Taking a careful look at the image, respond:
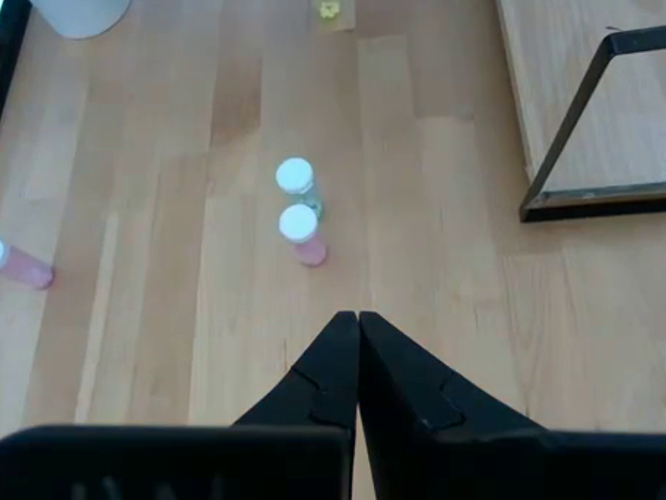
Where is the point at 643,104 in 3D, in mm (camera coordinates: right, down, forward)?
(217, -102, 338)

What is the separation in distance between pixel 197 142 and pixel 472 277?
27.3 cm

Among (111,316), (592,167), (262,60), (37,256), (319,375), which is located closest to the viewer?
(319,375)

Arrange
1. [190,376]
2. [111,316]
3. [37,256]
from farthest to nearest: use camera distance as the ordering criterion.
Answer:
1. [37,256]
2. [111,316]
3. [190,376]

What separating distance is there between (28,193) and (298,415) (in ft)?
1.602

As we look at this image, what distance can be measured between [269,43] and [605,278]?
0.367 m

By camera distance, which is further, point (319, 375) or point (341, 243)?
point (341, 243)

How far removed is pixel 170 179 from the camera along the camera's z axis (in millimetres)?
427

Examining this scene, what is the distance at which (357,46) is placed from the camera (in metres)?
0.453

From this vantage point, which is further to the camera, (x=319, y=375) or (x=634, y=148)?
(x=634, y=148)

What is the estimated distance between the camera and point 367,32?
45.7 cm

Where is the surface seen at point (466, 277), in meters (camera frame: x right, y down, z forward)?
(0.099, 0.020, 0.356)

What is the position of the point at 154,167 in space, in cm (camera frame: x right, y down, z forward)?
(-16.7, -7.7, 43.5)

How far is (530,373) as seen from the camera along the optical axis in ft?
1.065

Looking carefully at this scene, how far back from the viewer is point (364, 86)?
434 millimetres

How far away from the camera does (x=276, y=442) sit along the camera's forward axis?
36 mm

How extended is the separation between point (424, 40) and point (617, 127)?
19.2 cm

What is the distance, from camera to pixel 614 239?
351mm

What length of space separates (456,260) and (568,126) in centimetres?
13.4

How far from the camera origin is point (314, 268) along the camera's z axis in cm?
37.6

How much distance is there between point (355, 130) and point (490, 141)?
11.3 centimetres

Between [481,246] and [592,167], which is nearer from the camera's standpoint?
[592,167]

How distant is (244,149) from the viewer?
0.427 m
